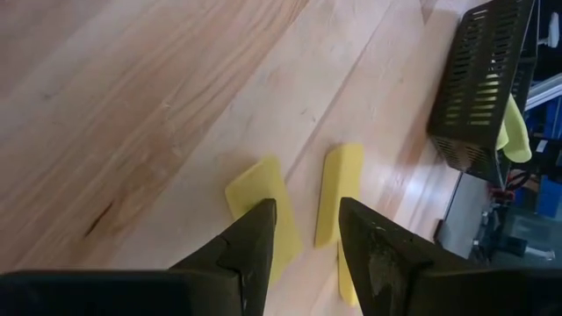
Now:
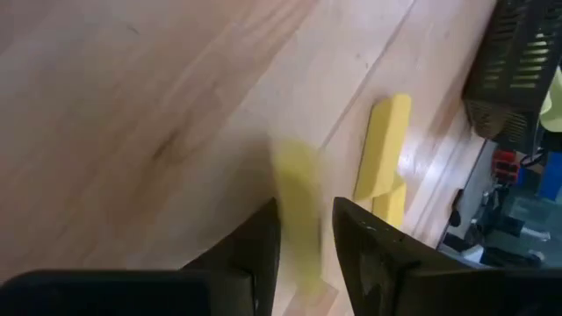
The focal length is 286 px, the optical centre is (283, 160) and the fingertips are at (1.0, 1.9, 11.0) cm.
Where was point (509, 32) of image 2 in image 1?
[464, 72]
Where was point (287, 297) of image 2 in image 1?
out of view
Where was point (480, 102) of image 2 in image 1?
[444, 138]
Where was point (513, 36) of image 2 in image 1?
[467, 76]
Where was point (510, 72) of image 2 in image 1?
[467, 110]
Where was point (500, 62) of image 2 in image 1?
[458, 101]
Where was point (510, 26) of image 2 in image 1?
[464, 68]
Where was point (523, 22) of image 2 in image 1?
[474, 64]
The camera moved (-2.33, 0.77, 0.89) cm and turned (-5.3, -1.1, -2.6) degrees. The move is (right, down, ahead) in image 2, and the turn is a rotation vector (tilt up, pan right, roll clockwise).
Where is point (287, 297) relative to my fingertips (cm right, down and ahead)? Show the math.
Same point in image 1: out of view, so can't triangulate
Estimated depth ≈ 11.7 cm
Right of the camera = (x - centre x) * depth / focal length = (287 - 283) * 11.7 / 286 = 0.2 cm
Down from the camera = (y - centre y) * depth / focal length = (297 - 160) * 11.7 / 286 = 5.6 cm
From the fingertips = (right, down, depth) - fingertips = (0.2, 5.6, 11.7) - (1.0, 1.9, 11.0) = (-0.8, 3.7, 0.7) cm
Between the fingers? no
